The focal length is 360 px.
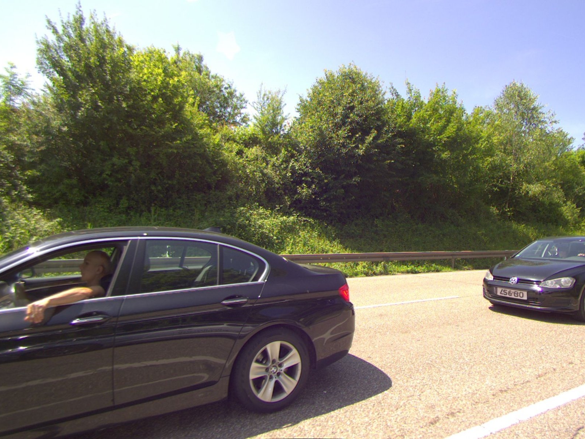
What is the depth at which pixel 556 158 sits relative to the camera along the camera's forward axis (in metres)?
29.9

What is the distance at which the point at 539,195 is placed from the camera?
2254cm

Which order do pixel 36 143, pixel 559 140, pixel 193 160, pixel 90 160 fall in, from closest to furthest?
pixel 36 143
pixel 90 160
pixel 193 160
pixel 559 140

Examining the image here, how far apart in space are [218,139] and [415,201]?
36.8 feet

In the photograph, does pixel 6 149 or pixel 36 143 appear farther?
pixel 6 149

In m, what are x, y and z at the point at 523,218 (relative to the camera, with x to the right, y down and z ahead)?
(16.37, -0.07, 24.85)

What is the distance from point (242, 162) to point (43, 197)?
26.1 ft

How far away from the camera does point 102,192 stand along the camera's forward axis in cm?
1310

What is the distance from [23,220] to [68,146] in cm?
279

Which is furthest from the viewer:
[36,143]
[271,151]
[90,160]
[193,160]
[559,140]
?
[559,140]

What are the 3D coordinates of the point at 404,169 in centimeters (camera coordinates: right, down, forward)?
(577, -245, 1829)

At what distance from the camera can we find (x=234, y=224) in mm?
13555

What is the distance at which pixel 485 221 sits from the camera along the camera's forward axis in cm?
2158

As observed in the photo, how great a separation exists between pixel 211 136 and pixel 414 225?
10834 millimetres

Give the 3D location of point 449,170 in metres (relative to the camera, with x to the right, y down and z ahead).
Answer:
(8.53, -2.57, 19.19)

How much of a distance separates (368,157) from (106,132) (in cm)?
1107

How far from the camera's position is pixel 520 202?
24092mm

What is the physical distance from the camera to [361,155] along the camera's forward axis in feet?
54.4

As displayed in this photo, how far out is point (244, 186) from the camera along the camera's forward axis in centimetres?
1580

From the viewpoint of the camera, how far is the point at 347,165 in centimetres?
1633

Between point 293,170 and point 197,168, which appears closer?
point 197,168

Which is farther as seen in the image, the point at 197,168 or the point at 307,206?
the point at 307,206

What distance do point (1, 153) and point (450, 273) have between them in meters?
16.0
